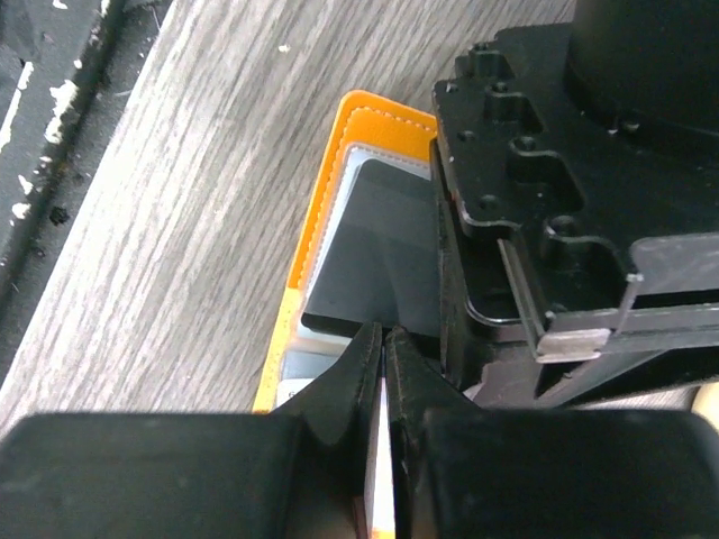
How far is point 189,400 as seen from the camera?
0.505 feet

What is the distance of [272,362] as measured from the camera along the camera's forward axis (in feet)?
0.498

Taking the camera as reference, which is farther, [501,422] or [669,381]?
[669,381]

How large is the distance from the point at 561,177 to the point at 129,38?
0.328 feet

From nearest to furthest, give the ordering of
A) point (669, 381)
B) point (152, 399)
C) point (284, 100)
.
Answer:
point (669, 381) < point (284, 100) < point (152, 399)

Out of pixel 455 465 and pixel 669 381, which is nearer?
pixel 455 465

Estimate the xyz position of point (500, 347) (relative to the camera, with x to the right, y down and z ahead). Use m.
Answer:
(0.023, 0.013, 0.078)

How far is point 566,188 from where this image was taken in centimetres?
7.0

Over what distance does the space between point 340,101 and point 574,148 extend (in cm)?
7.0

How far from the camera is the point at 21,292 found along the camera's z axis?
0.131 meters

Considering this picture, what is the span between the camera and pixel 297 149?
0.130 metres

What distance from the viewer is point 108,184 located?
124 millimetres

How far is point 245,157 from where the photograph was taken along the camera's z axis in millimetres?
128

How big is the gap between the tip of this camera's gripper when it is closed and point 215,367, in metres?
0.052

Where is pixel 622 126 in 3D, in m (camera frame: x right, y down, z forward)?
(0.040, -0.022, 0.071)

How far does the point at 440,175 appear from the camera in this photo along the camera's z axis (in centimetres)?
10.3

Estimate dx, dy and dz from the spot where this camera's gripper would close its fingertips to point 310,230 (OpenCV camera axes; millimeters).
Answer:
(-20, -31, -12)

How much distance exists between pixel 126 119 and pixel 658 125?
112 millimetres

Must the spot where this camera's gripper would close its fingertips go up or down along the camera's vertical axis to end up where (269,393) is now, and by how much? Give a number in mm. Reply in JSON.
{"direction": "down", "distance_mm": 20}

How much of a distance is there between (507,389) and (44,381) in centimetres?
12.7

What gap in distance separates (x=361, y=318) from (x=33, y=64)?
0.100 meters

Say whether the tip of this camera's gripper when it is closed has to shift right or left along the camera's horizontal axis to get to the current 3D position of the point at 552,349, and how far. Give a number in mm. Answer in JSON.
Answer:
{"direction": "right", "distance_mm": 19}

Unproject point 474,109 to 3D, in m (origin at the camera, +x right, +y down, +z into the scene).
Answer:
(0.022, -0.031, 0.093)

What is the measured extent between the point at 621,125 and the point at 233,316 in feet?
0.369

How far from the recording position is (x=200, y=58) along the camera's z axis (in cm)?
11.7

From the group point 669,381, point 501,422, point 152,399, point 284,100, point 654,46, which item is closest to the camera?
point 501,422

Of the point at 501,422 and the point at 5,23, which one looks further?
the point at 5,23
